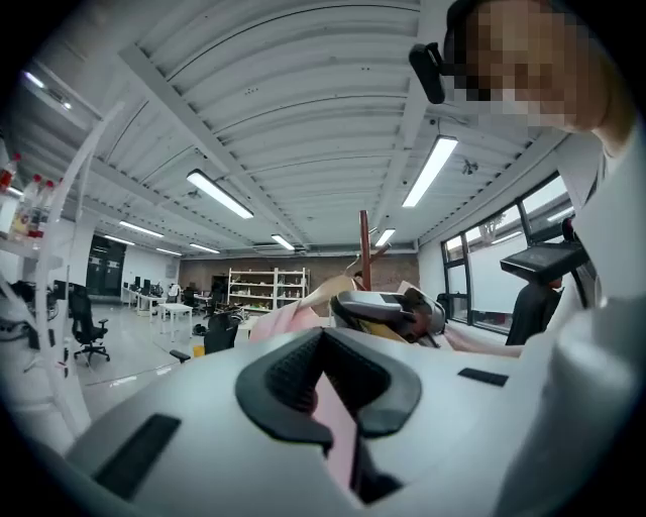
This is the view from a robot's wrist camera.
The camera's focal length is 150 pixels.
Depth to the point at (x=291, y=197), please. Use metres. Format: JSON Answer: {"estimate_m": 2.50}
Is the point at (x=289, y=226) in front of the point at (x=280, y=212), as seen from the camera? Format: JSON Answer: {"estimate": false}
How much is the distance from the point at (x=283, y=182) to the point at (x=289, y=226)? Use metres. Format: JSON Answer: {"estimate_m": 1.43}
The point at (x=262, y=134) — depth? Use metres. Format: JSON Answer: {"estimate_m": 1.26}
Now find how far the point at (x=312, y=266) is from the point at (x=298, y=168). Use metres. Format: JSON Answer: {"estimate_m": 3.09}
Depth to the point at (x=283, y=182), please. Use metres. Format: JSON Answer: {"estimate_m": 2.08}
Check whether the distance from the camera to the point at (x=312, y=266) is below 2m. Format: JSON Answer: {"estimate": false}
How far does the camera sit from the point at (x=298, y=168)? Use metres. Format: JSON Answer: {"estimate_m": 1.80}
